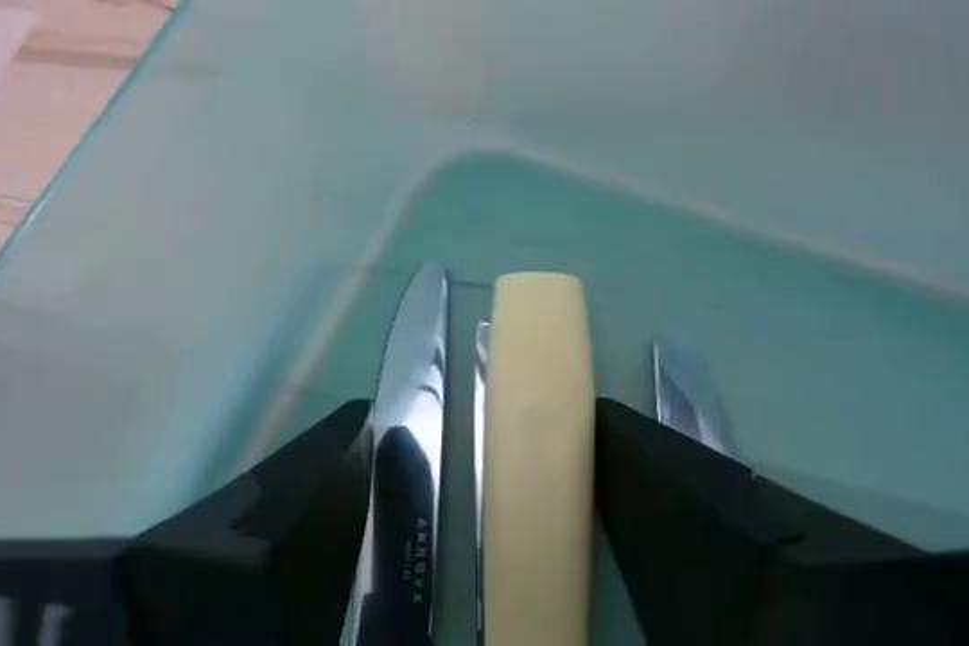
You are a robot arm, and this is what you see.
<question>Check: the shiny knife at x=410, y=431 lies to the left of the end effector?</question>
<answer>yes</answer>
